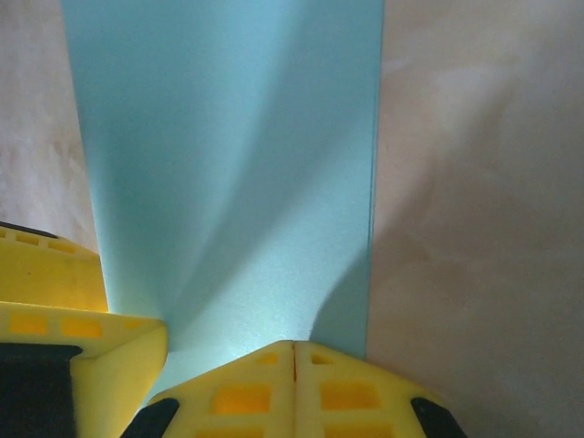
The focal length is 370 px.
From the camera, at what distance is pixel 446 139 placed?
6.2 cm

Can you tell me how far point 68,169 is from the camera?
16.3 centimetres

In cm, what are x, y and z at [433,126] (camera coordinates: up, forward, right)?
(1.6, 6.2, 2.4)

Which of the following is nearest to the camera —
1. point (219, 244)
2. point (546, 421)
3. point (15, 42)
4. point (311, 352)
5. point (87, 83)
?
point (546, 421)

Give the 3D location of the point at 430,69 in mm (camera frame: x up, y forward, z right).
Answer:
(25, 61, 23)

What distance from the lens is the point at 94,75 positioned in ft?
0.405

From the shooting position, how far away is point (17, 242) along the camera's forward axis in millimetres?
132

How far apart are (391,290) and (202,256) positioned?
59mm

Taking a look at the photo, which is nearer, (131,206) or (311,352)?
(311,352)

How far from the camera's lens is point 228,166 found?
0.312ft

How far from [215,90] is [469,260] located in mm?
71

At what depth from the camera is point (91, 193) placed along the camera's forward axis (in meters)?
0.145

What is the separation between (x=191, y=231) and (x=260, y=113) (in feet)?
0.142

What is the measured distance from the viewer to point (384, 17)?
0.064m

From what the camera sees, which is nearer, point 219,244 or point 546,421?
point 546,421

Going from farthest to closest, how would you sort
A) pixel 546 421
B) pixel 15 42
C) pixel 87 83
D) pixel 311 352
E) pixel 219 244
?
pixel 15 42 → pixel 87 83 → pixel 219 244 → pixel 311 352 → pixel 546 421

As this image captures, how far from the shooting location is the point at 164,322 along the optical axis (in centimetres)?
12.2

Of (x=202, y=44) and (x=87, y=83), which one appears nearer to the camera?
(x=202, y=44)

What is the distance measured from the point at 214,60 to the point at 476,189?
6.8 centimetres

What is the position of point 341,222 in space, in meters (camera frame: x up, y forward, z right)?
(-0.001, 0.078, 0.010)

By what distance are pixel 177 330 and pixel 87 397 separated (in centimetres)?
4.2

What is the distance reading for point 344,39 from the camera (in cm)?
6.9
